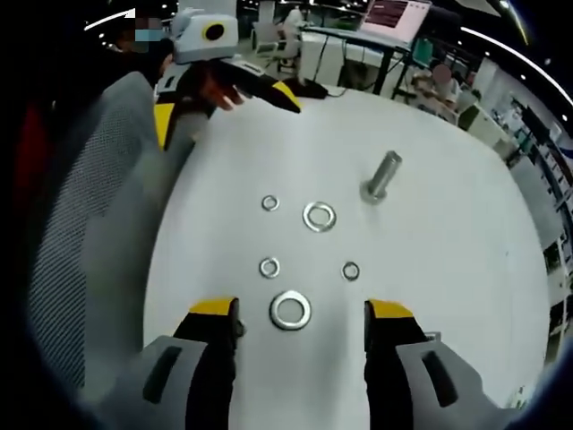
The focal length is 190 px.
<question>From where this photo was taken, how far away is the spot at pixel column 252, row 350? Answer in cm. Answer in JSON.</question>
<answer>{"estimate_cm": 12.7}</answer>
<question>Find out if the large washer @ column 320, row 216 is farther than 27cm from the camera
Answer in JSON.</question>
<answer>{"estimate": false}</answer>
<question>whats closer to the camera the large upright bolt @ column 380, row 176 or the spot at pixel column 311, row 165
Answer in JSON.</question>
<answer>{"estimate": "large upright bolt @ column 380, row 176"}</answer>
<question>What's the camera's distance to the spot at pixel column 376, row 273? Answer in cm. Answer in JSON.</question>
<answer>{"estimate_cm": 16.9}</answer>
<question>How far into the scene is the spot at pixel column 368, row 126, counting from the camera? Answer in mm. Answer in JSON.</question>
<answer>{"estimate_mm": 305}</answer>
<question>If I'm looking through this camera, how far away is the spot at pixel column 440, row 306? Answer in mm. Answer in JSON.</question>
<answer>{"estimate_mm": 150}</answer>
